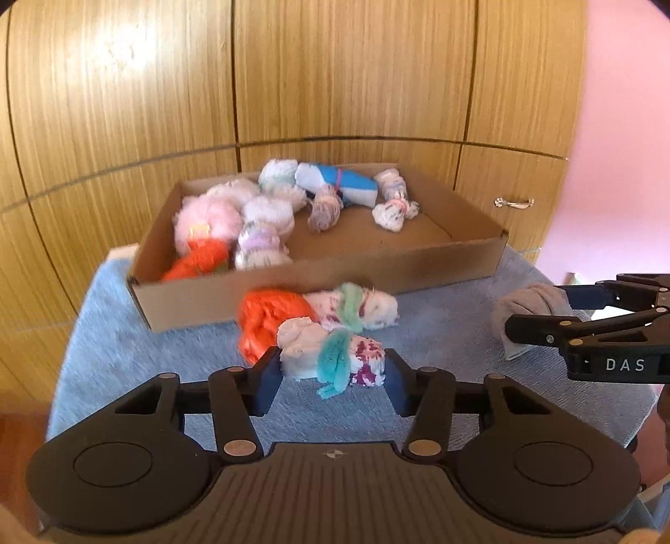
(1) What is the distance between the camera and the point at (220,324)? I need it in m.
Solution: roughly 0.22 m
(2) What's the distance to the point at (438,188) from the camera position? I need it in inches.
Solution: roughly 14 in
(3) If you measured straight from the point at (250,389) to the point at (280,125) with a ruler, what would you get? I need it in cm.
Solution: roughly 36 cm
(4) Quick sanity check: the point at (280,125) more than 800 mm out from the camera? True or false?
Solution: false
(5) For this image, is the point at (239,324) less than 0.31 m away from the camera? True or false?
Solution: true
